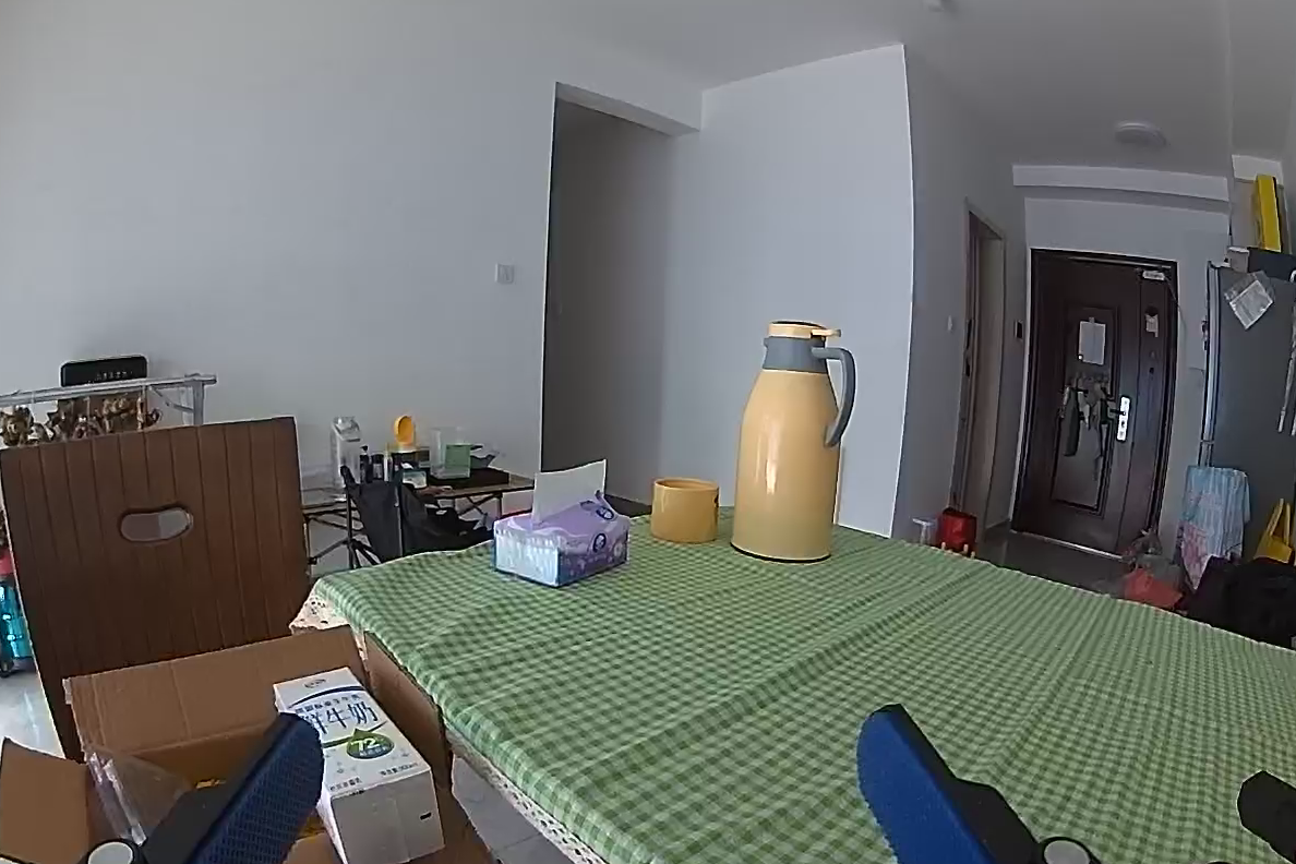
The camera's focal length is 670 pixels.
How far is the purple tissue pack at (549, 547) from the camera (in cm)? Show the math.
True span ≈ 15.2 cm
Edges: (495, 560), (628, 530)
Span in pixels = sqrt((628 - 495)^2 + (560 - 530)^2) = 136 px
Distance from the camera = focal length * true span / span in pixels = 670 * 15.2 / 136 = 74.9 cm
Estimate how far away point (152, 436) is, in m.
0.647
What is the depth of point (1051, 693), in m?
0.450
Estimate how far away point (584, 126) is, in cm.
393.9
